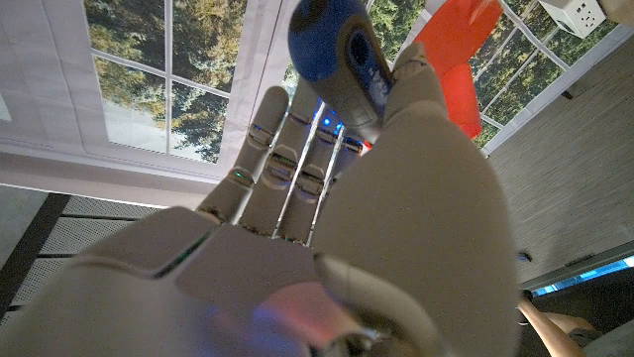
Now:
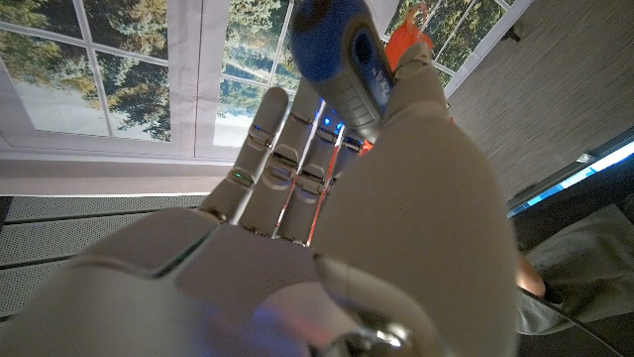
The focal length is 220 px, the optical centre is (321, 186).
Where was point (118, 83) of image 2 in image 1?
[184, 109]
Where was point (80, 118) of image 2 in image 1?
[146, 135]
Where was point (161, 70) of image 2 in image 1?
[222, 101]
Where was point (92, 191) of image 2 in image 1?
[140, 200]
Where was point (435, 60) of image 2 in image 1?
[483, 113]
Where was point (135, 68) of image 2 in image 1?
[200, 98]
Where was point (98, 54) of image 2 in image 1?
[174, 83]
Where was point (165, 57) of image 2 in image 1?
[228, 90]
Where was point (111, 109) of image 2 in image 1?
[173, 130]
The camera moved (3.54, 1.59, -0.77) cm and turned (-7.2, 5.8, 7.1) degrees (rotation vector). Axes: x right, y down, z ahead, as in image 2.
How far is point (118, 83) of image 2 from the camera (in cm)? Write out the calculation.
Match in image 1: (184, 109)
Lens distortion: small, but non-square pixels can throw off triangulation
Depth ≈ 45.2 cm
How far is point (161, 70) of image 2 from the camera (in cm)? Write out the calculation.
Match in image 1: (222, 101)
Lens distortion: small, but non-square pixels can throw off triangulation
Depth ≈ 46.2 cm
